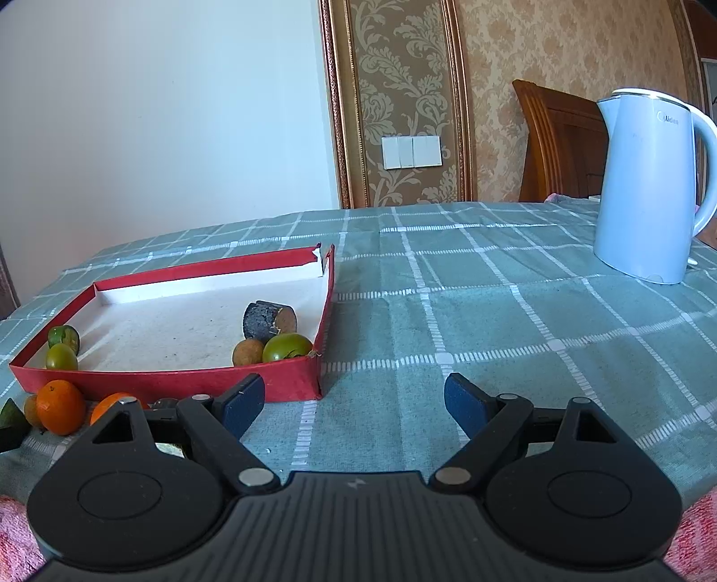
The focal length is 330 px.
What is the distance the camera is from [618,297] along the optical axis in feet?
0.881

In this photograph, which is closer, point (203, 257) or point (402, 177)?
point (203, 257)

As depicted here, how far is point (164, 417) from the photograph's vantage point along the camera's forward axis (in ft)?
0.260

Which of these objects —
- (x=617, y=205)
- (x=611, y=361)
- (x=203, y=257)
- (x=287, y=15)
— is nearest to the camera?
(x=611, y=361)

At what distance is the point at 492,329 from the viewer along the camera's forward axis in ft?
0.826

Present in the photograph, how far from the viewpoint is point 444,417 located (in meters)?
0.180

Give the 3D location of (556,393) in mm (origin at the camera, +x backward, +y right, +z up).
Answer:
(-179, 128, -60)

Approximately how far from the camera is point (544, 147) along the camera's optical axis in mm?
862

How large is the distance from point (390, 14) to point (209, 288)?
0.871m

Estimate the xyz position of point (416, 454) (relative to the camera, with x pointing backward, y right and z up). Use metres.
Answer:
(-0.159, 0.032, -0.081)

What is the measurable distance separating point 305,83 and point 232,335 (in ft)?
2.653

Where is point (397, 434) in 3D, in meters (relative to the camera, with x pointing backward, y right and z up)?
(-0.172, 0.023, -0.074)

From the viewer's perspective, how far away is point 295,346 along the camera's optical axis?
20.6 centimetres

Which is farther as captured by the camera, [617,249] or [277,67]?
[277,67]

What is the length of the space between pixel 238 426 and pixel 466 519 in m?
0.078

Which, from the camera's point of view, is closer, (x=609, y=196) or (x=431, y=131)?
(x=609, y=196)

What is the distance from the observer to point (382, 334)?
26.2 centimetres

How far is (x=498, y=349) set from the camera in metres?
0.228

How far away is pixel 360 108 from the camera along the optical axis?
77.1 centimetres

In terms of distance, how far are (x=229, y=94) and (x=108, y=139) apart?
1.265 ft

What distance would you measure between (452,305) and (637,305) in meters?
0.203

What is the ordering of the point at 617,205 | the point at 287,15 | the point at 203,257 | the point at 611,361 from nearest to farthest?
the point at 611,361
the point at 617,205
the point at 203,257
the point at 287,15

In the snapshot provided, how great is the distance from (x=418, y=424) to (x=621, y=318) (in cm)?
22.3
